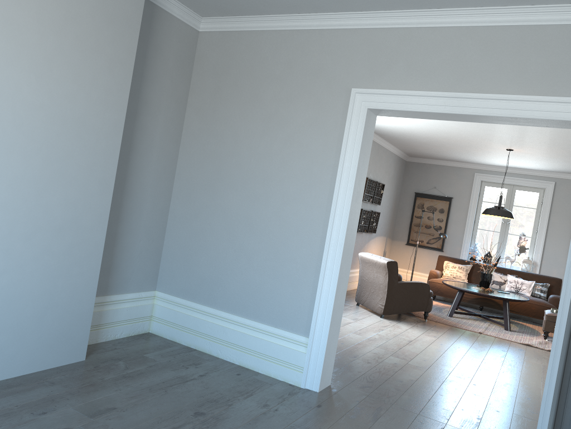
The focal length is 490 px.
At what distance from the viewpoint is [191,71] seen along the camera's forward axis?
170 inches

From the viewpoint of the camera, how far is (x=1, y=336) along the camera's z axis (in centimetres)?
285

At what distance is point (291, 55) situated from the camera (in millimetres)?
3872

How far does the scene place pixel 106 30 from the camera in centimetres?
315

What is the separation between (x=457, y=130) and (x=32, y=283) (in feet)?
19.3

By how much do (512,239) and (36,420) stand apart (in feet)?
30.0

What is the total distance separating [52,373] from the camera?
10.2ft

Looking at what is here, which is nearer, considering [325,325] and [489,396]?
[325,325]

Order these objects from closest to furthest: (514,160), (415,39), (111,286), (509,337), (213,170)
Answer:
1. (415,39)
2. (111,286)
3. (213,170)
4. (509,337)
5. (514,160)

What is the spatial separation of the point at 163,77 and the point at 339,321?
2394 mm

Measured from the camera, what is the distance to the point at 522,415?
381 cm

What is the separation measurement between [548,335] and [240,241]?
5.28m

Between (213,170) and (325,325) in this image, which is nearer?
(325,325)

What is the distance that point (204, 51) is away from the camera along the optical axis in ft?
14.0

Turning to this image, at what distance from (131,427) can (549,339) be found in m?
6.41

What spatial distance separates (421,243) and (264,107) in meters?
7.27

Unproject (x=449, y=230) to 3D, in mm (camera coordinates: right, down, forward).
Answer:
(3368, 405, 10176)

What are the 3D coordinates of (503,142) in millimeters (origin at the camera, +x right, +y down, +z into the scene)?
(3240, -1016, 7339)

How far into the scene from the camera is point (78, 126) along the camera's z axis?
3083mm

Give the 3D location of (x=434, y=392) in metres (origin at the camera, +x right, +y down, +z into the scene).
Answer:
(1.20, 1.46, 3.98)

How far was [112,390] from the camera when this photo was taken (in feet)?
9.90

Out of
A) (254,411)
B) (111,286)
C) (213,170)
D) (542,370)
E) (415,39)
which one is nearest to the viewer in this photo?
(254,411)

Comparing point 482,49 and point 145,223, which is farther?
point 145,223
